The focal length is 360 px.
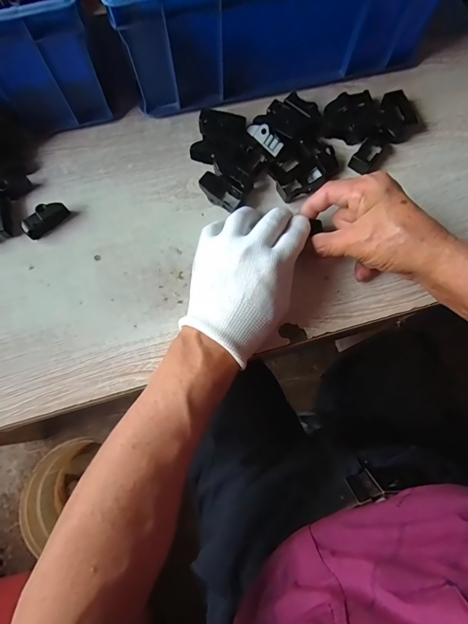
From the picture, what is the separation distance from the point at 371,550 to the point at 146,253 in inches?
12.70

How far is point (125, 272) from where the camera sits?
14.28 inches

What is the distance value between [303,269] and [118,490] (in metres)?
0.255

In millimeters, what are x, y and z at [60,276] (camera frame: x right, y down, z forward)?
(-175, -35, 361)

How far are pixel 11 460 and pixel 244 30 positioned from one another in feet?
3.816

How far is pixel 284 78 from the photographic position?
405mm

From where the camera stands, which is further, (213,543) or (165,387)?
(213,543)

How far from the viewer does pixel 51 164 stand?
0.391 meters

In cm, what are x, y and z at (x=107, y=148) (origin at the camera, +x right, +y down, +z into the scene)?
(-14.0, -18.2, 39.8)

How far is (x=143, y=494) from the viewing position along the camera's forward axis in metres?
0.258

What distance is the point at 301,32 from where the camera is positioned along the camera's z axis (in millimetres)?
357

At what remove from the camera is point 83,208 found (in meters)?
0.377

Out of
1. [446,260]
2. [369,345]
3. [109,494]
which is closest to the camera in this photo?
[109,494]

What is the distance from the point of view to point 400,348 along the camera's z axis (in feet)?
2.184

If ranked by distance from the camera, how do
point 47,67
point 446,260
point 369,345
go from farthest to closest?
point 369,345 → point 47,67 → point 446,260

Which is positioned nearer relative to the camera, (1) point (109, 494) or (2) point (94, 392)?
(1) point (109, 494)

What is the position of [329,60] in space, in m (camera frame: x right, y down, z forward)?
(0.105, -0.277, 0.395)

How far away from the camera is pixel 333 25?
1.177ft

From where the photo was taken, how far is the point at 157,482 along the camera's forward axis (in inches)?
10.42

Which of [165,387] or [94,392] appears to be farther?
[94,392]

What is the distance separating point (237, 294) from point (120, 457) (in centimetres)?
15.3

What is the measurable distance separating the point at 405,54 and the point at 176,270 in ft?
1.193

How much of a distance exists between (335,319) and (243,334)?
0.348ft
